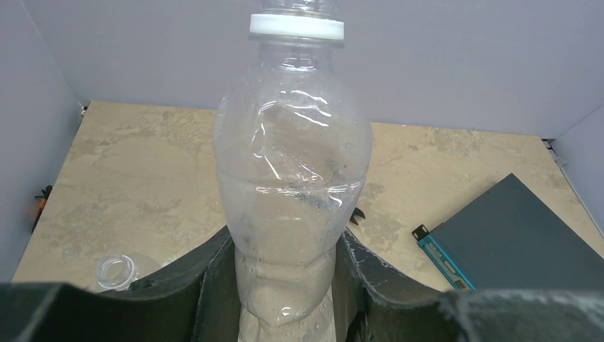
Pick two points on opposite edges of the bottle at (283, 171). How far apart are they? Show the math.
Physical size ≈ 5.0 cm
Endpoints: (216, 171), (366, 171)
Apparent size = 366 - 216 = 150 px
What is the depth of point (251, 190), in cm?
9.4
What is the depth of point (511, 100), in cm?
72.2
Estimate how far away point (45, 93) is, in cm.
52.9
